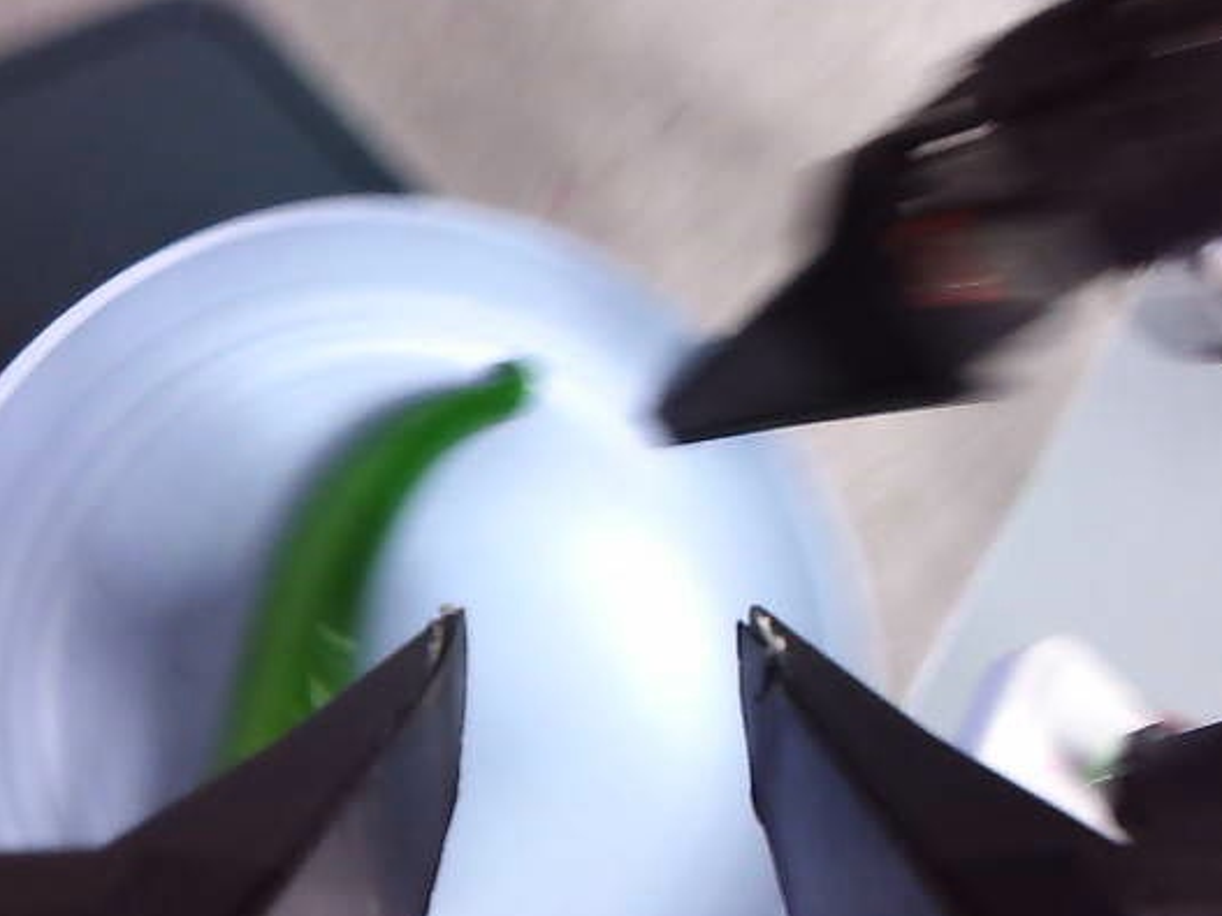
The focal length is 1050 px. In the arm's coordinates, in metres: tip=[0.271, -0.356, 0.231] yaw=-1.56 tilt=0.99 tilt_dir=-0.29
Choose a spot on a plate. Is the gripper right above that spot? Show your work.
Plate: at (617, 854)
Spot straight below the gripper: (303, 902)
Offset right in the image ≈ 0.066 m
Offset up in the image ≈ 0.006 m
Image right, in the arm's axes = (cos(yaw), sin(yaw)) = (cos(-1.56), sin(-1.56)) = (0.011, -1.000)
Image up, in the arm's axes = (-sin(yaw), cos(yaw)) = (1.000, 0.011)
Move = offset right * image right + offset up * image up = 0.066 * (0.011, -1.000) + 0.006 * (1.000, 0.011) = (0.007, -0.066) m
Goal = tip + move = (0.271, -0.356) + (0.007, -0.066) = (0.278, -0.422) m
Distance to move = sqrt(0.007^2 + (-0.066)^2) = 0.066 m
Lined up (within 0.02 m)? 0.066 >= 0.02, so no
